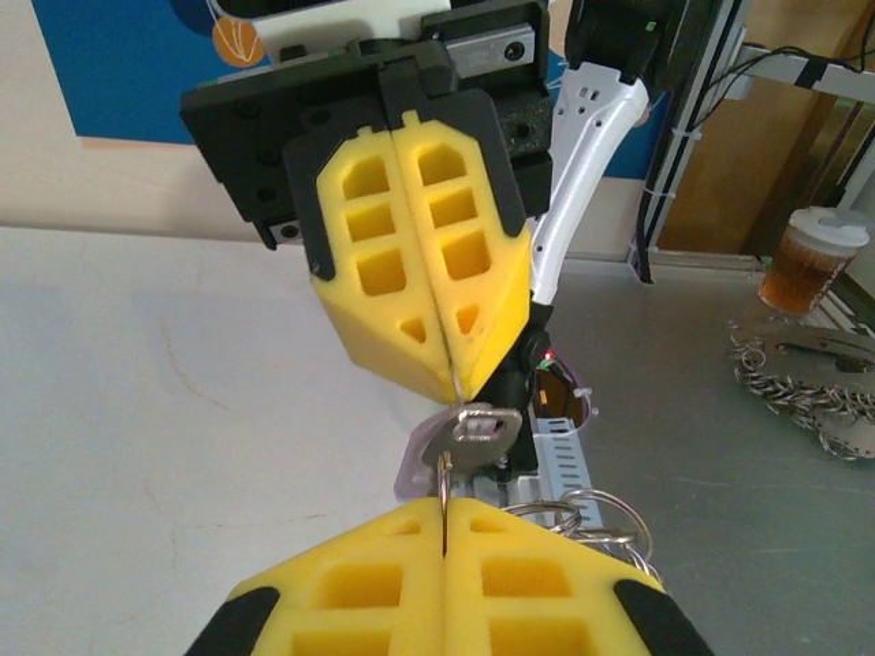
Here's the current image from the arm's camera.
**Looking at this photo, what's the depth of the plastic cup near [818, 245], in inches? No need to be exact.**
That's 26in.

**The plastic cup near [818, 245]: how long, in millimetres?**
Estimated 141mm.

